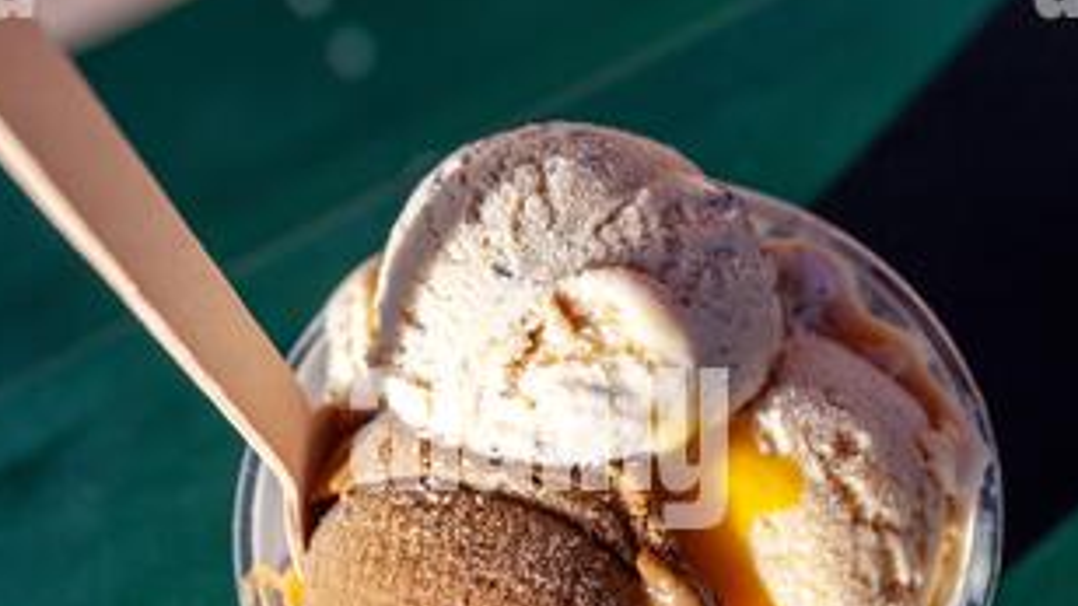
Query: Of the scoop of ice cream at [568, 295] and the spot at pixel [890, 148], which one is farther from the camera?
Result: the spot at pixel [890, 148]
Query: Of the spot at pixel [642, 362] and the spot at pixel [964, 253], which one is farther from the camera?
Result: the spot at pixel [964, 253]
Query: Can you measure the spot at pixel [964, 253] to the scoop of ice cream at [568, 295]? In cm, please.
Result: 9.3 cm
